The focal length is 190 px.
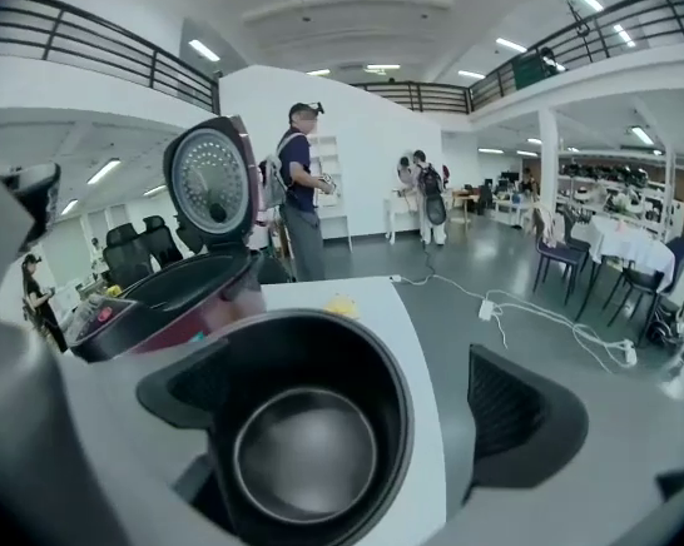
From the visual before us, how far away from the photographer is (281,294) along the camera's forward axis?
0.55 m

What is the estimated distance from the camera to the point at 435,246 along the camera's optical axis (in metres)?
2.79

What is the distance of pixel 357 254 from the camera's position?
2854 mm

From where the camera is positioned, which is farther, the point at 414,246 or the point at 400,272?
the point at 414,246

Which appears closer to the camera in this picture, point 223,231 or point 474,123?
point 223,231

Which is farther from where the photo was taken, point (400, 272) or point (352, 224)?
point (352, 224)

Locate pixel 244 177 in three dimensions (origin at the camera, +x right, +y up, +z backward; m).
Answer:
(-0.190, 0.182, -0.315)

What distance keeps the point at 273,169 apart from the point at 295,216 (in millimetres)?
372

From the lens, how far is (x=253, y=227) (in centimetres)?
37.4

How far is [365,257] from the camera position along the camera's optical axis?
2.73 meters

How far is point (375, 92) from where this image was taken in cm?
349.9

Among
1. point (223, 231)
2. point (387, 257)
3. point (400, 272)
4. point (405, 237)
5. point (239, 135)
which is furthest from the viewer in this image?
point (405, 237)

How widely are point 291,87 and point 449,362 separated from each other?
167.43 inches

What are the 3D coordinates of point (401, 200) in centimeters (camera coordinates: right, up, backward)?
(96.5, 116.0, -283.2)

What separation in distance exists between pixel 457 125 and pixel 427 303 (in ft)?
16.55

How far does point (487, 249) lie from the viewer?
2376 mm

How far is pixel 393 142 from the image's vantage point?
2778mm

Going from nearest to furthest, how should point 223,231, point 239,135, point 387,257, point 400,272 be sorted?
point 239,135
point 223,231
point 400,272
point 387,257

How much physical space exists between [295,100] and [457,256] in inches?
143.04

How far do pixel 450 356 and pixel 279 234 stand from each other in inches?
111.18

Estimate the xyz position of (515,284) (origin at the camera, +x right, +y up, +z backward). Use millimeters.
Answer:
(1769, -159, -1524)

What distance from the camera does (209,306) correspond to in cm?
23.5

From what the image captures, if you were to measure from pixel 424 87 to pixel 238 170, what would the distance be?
597.7 centimetres
